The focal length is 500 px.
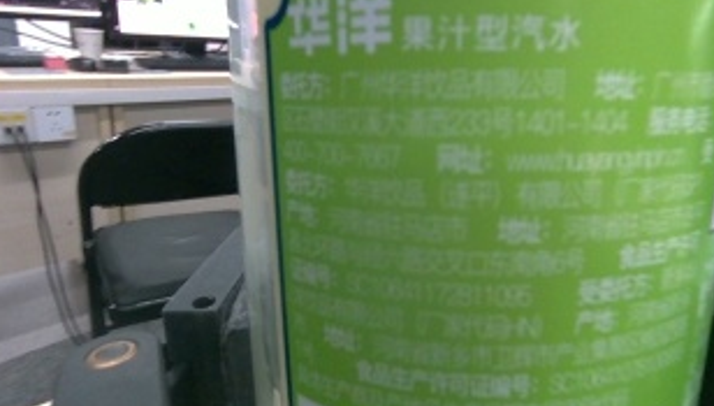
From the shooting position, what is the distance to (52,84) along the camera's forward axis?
1299 mm

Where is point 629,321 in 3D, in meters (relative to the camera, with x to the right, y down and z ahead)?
(0.029, 0.013, 0.051)

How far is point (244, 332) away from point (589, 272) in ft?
0.161

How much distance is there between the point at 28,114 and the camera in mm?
1260

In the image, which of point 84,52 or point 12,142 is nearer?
point 12,142

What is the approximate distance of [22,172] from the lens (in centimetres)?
130.3

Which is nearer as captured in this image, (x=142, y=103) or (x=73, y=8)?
(x=142, y=103)

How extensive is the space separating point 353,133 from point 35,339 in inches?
69.46

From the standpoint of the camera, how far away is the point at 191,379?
0.074 meters

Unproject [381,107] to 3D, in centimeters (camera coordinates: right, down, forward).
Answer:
(0.2, -0.9, 4.8)

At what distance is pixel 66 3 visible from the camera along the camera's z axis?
61.31 inches

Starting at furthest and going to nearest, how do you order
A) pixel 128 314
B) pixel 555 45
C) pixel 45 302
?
pixel 45 302 → pixel 128 314 → pixel 555 45

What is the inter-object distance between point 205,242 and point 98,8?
0.880 metres

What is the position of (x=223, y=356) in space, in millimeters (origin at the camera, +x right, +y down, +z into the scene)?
(-19, 22, 74)

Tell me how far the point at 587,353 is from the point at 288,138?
0.128 ft

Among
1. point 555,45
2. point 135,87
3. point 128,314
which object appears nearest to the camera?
point 555,45

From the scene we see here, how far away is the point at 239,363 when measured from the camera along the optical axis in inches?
2.96

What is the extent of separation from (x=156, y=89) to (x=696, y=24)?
154.4 cm

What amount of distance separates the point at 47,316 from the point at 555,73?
184.2 cm

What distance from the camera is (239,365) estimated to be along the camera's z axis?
7.5 centimetres

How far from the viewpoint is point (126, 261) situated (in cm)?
111.3

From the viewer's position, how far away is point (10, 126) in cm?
123.9
